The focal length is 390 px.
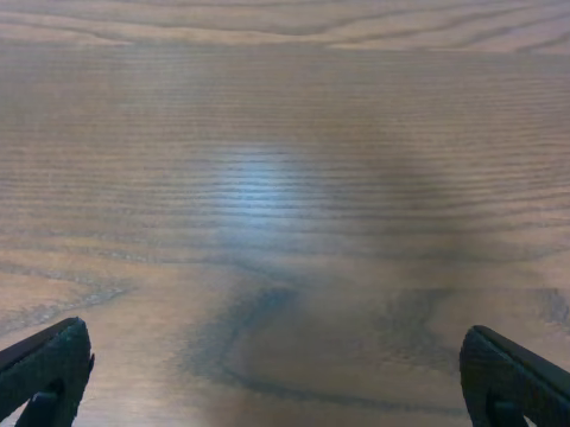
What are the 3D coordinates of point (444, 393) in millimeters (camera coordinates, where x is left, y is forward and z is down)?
(-71, 173, 80)

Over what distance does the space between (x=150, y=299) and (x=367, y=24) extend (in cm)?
25.0

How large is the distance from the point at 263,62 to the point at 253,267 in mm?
151

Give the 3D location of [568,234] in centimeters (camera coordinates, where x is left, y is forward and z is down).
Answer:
(-15.6, 21.6, 1.1)

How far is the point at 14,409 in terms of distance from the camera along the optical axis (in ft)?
0.228

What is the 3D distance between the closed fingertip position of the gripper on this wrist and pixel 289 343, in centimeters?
8.9

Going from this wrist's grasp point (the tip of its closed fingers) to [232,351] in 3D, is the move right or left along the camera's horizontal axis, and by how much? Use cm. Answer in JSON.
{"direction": "left", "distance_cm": 2.1}

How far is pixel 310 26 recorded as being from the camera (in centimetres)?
28.8

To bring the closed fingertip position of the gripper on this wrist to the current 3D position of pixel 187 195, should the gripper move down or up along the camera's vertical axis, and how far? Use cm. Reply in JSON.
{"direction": "up", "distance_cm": 4.5}

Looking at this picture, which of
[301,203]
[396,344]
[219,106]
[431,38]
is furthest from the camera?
[431,38]

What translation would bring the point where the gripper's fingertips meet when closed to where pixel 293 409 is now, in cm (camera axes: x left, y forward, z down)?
(-0.7, 7.2, 5.1)

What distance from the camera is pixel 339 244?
20.5 centimetres

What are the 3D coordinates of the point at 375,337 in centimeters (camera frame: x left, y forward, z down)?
(-4.3, 18.3, 5.9)

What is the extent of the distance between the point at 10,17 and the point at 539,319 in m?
0.395

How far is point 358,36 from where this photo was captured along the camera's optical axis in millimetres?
286

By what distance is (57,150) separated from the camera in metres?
0.224

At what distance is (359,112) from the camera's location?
0.250 m

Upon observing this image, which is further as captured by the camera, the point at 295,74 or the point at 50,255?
the point at 295,74

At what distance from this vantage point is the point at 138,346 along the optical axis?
0.574 feet

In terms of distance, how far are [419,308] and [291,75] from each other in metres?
0.171

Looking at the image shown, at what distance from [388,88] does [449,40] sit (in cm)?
7.4

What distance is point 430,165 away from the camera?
23.3cm

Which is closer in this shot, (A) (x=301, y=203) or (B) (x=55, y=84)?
(A) (x=301, y=203)

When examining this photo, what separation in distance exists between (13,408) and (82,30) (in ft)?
0.932

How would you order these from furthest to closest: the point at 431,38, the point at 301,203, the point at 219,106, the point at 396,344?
the point at 431,38 > the point at 219,106 > the point at 301,203 > the point at 396,344

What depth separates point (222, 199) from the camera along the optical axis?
0.214 meters

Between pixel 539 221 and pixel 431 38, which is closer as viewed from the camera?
pixel 539 221
